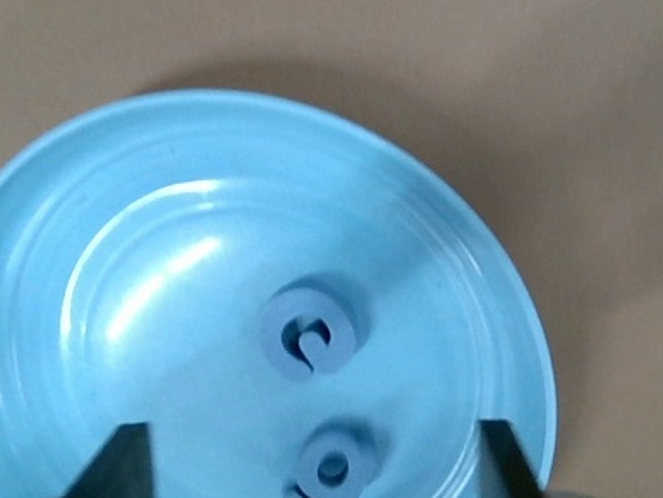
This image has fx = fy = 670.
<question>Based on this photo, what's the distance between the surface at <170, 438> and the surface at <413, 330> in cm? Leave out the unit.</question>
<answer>9.8</answer>
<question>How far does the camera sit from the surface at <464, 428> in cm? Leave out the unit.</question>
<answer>21.9</answer>
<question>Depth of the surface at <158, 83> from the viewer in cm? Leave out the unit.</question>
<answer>21.0</answer>
